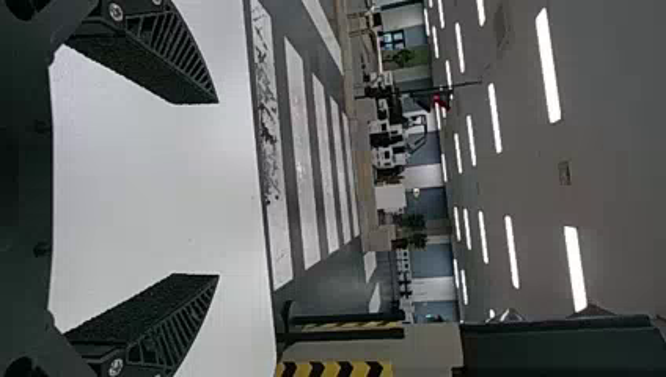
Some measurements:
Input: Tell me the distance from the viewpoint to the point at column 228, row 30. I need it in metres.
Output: 0.579m
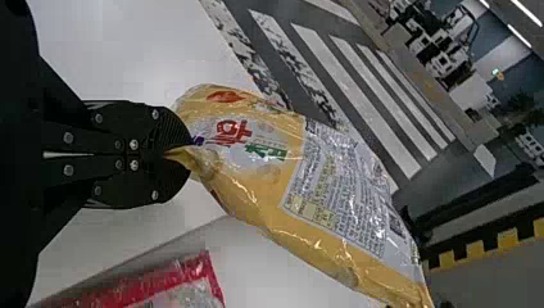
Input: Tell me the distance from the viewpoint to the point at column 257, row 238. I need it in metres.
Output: 0.433m
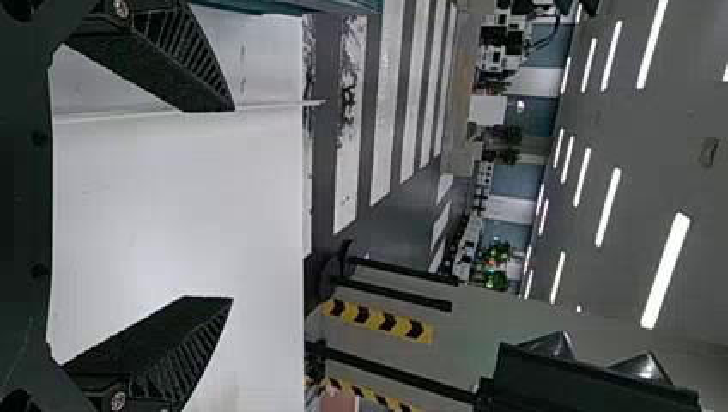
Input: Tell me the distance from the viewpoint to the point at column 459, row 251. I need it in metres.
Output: 9.677m
